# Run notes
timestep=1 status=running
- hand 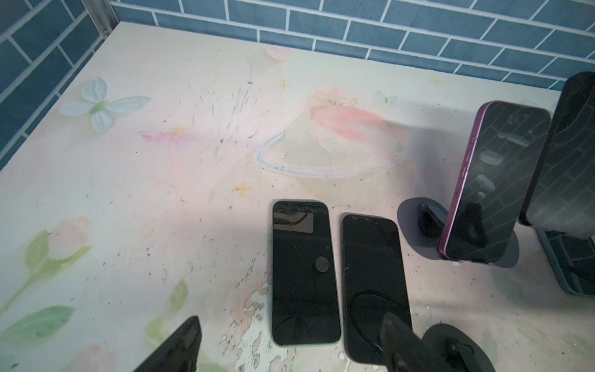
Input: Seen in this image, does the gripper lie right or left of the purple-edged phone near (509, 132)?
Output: left
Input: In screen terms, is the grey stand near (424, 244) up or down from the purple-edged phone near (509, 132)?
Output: down
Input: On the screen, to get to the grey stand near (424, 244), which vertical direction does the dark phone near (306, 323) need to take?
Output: up
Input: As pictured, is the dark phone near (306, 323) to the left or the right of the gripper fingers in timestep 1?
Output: right
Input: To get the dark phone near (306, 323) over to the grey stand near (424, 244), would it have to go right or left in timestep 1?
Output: right
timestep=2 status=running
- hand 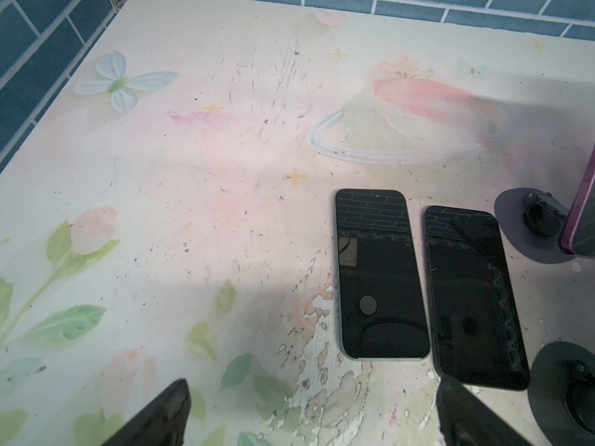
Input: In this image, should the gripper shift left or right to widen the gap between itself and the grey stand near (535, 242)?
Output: left
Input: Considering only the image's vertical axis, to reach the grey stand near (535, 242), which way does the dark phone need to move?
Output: up
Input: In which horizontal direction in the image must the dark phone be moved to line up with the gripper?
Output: left
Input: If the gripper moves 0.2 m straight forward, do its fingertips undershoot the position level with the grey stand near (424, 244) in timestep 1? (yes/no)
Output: No.
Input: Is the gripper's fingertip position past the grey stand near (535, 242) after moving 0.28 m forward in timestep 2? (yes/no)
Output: Yes.
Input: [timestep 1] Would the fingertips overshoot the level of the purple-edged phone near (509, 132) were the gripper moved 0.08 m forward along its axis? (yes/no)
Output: No.
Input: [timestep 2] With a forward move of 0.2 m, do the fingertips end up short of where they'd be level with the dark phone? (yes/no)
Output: No.
